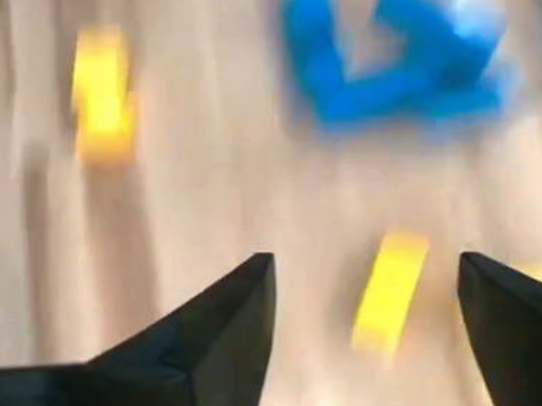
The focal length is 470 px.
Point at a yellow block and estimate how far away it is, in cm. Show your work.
Position in the image: (376, 328)
Edges: (367, 286), (410, 299)
Span in the image = √((410 - 367)² + (299 - 286)²) = 45 px
Real span ≈ 2.8 cm
Depth = focal length × real span / span in the image = 470 × 2.8 / 45 = 29.2 cm
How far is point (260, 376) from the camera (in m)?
0.092
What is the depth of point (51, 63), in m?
0.352
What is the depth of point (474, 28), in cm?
34.1
